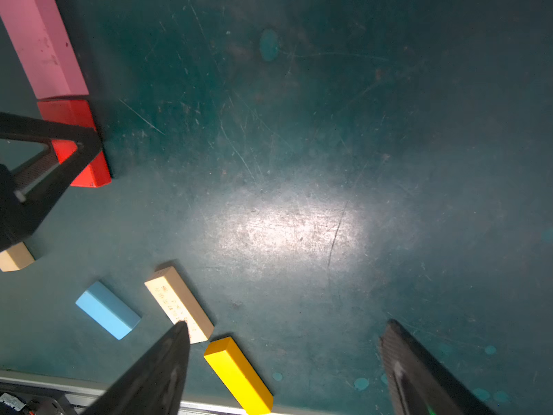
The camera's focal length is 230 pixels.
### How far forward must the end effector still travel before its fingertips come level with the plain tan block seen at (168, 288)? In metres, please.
0.093

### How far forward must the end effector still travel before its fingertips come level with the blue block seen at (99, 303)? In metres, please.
0.105

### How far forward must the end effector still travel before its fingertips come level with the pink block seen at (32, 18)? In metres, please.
0.111

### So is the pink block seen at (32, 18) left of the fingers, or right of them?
left

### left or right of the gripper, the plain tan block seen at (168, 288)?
left

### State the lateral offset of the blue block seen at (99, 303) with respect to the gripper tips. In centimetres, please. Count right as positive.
-18.3

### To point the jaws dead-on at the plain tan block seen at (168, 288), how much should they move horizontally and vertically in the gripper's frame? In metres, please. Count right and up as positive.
-0.101, -0.070

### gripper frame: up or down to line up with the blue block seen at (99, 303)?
down

